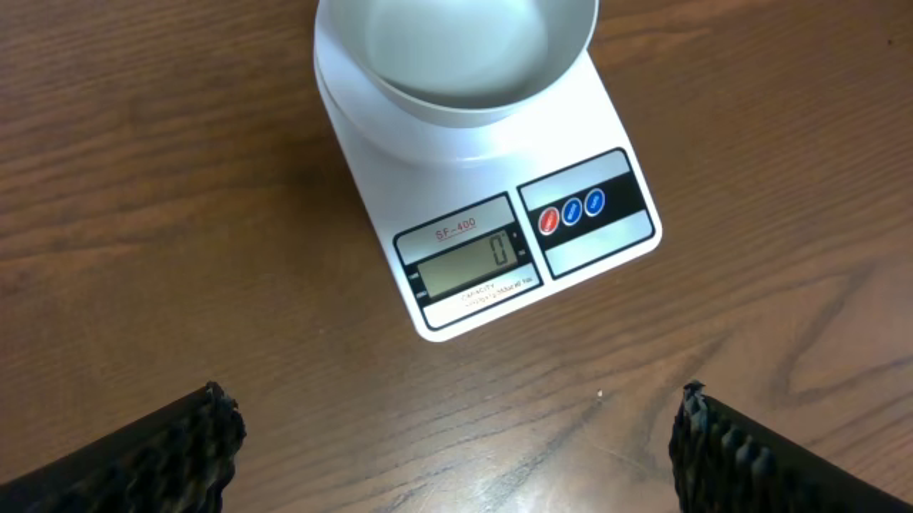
Ignore everything else; how wide is the display in meters? A rough figure will do. Return JSON.

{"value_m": 0.02}

Depth to the white scale, please. (Unit: meters) A rough figure will do. Return JSON.

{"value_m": 0.25}

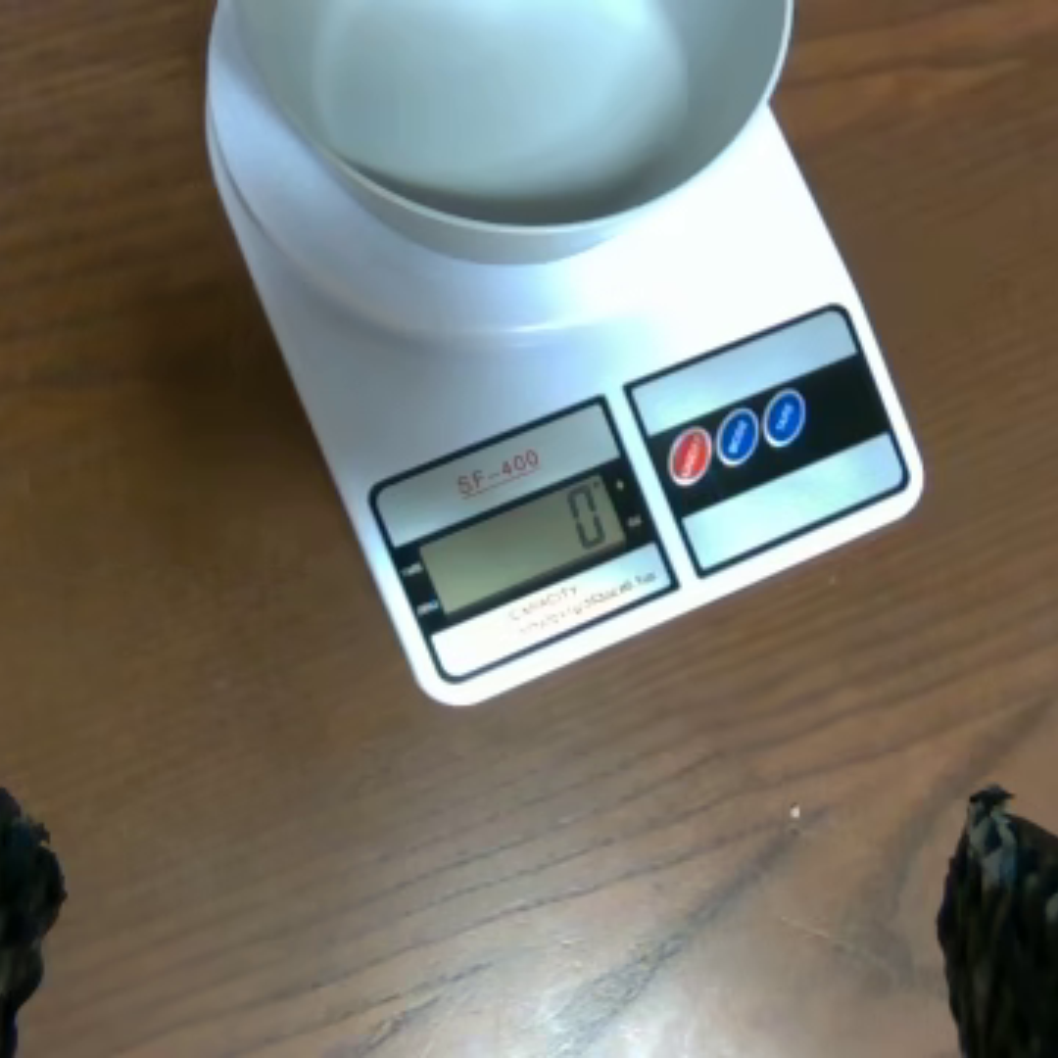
Depth to the white digital scale, please. (Unit: meters) A rough figure will do. Return JSON.

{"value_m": 0.25}

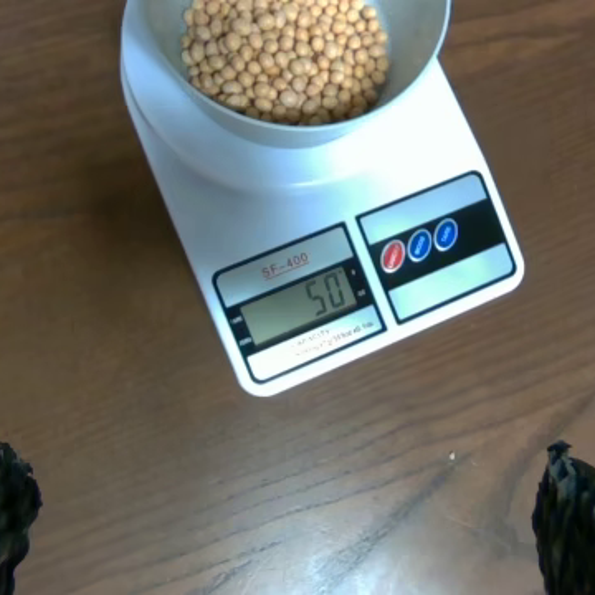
Depth to the white scale, please. (Unit: meters) A rough figure will do. Return JSON.

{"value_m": 0.25}

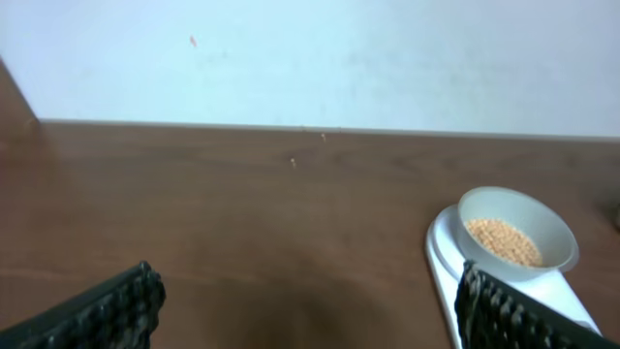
Depth to the white scale, please. (Unit: meters) A rough figure will do. Return JSON.

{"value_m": 0.35}

